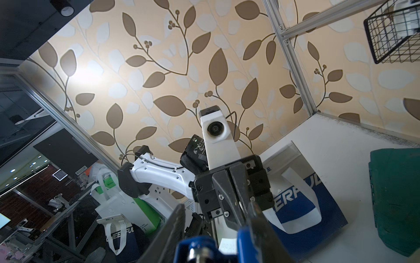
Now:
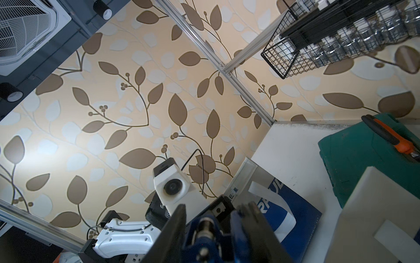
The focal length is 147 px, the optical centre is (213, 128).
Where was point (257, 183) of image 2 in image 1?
[294, 171]
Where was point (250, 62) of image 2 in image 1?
[321, 32]
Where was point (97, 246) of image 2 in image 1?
[134, 170]
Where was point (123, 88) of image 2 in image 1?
[170, 27]
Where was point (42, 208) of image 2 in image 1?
[86, 121]
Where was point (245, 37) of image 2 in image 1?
out of view
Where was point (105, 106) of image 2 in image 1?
[150, 43]
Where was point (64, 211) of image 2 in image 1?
[102, 130]
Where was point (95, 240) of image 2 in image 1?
[132, 164]
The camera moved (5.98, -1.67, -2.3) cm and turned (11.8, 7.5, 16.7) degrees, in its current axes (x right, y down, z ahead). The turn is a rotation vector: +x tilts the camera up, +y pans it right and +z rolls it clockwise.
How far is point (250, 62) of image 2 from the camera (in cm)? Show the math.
In image 1: (321, 32)
Lens distortion: small, but non-square pixels can throw off triangulation
Estimated depth ≈ 65.8 cm
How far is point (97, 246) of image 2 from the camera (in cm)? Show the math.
In image 1: (134, 170)
Lens distortion: small, but non-square pixels can throw off triangulation
Estimated depth ≈ 33.8 cm
